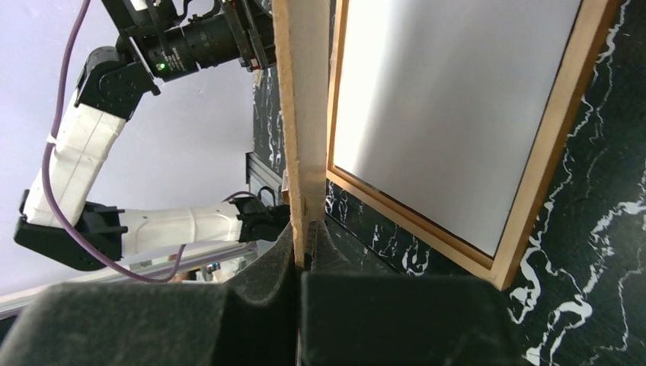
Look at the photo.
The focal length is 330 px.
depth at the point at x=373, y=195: 49 cm.
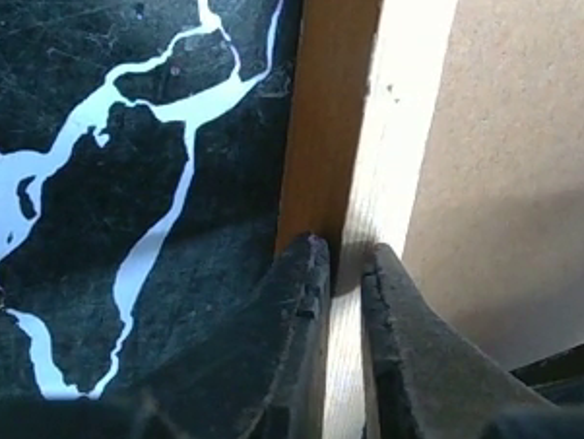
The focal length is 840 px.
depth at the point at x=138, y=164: 14 cm.
